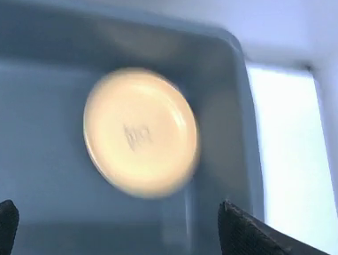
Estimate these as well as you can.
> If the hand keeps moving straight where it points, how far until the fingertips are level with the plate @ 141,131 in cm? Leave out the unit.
31.4
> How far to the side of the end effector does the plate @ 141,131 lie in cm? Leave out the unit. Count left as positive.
-2.2
